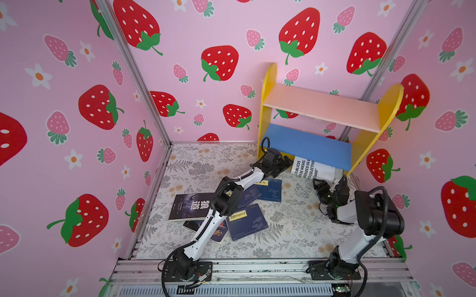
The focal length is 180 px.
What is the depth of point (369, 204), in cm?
52.5
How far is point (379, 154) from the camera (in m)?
0.918
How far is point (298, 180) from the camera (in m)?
1.047
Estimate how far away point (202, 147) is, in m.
1.218
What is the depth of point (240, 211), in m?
0.900
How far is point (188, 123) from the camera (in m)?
1.161
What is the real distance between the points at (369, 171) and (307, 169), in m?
0.343
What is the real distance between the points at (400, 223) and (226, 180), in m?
0.533
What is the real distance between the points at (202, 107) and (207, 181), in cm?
43.9
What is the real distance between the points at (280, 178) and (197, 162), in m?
0.518
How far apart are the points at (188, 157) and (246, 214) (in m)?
0.544
